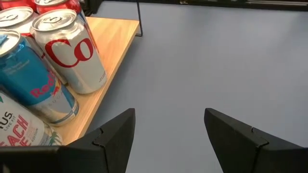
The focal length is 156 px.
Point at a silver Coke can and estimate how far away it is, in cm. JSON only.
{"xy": [72, 53], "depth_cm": 20.2}
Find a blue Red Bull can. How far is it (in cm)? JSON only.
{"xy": [33, 76], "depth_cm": 16.6}
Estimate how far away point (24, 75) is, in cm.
15.8
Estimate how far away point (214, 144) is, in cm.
9.1
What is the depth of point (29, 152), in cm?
3.5
